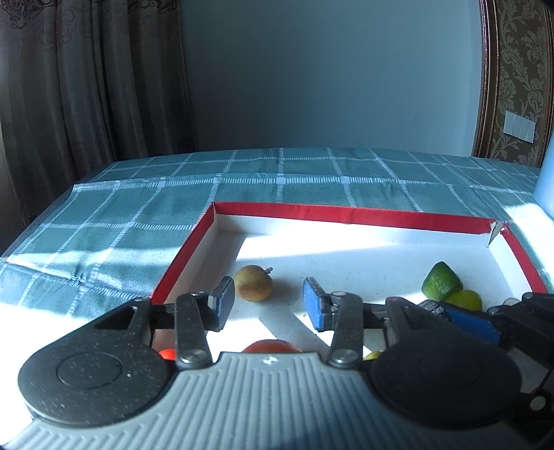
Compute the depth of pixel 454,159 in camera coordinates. approximately 454 mm
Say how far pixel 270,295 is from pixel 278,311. approximately 17 mm
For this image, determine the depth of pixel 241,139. approximately 1110 mm
